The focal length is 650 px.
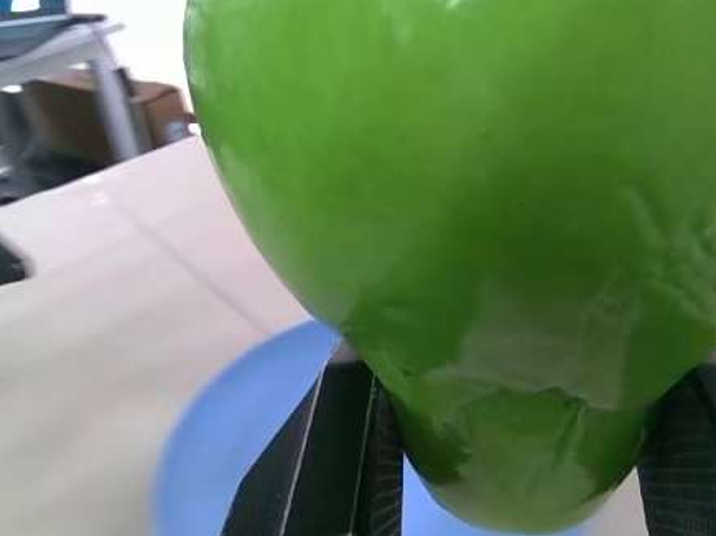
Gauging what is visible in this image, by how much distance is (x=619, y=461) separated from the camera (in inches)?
2.86

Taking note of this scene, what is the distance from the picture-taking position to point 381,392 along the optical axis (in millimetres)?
71

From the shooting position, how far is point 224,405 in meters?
0.33

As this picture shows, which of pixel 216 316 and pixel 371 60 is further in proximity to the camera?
pixel 216 316

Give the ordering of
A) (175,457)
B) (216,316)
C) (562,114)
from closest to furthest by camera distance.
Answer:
(562,114) < (175,457) < (216,316)

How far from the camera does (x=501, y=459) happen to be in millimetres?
71

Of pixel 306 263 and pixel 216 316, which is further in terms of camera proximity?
pixel 216 316

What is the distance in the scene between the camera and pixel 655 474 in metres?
0.07

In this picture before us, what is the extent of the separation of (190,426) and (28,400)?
0.13m

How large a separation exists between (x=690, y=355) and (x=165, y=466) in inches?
11.17

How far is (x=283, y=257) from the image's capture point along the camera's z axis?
6.3 centimetres

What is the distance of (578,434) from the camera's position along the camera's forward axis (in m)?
0.07

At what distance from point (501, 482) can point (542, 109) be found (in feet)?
0.14

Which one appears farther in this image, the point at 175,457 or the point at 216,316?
the point at 216,316

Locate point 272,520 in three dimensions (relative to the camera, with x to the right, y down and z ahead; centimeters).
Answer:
(-0.8, 2.4, 6.1)

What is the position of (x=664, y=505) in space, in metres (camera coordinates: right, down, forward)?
(0.036, 0.028, 0.072)

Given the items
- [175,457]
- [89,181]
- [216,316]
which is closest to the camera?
[175,457]

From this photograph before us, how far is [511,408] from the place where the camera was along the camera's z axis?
6.5cm

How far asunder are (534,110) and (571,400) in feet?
0.09

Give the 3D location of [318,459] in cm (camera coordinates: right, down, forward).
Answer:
(-0.4, 1.9, 6.3)

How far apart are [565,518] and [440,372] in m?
0.03

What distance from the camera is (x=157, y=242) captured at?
543mm
